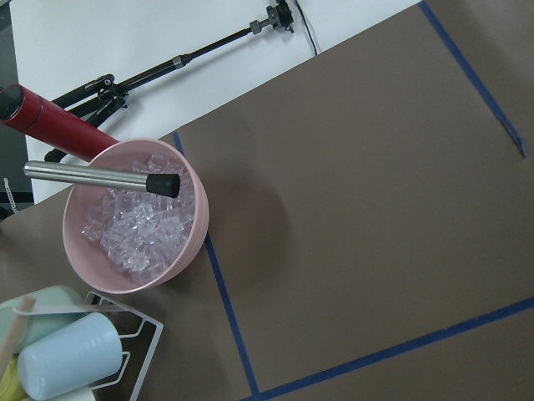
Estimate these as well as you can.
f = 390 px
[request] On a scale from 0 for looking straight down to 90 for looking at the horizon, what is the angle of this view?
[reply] 23°
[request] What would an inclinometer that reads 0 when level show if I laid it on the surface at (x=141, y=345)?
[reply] 6°
